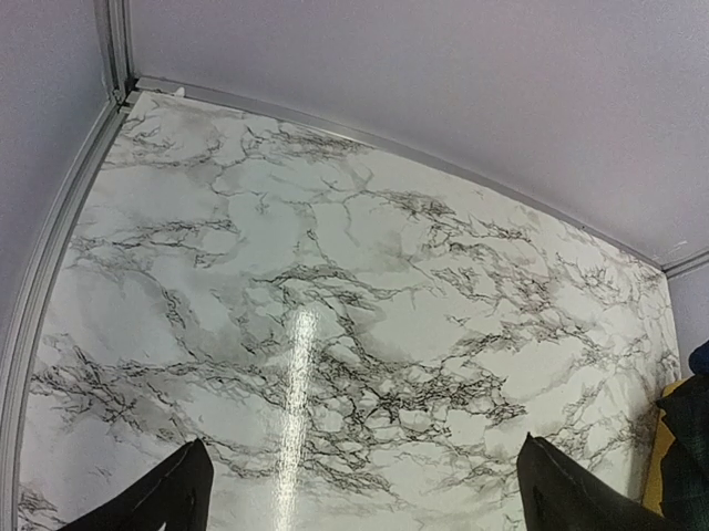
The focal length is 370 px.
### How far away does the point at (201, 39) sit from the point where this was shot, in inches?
Close to 13.7 in.

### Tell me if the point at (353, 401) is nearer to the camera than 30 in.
yes

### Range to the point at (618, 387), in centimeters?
It's roughly 50.7 cm from the lens.

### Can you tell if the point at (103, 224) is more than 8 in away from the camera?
yes

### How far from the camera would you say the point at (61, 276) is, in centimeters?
That's 28.2 cm.

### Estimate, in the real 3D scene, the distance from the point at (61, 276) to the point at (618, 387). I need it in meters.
Around 0.781 m, point to point.

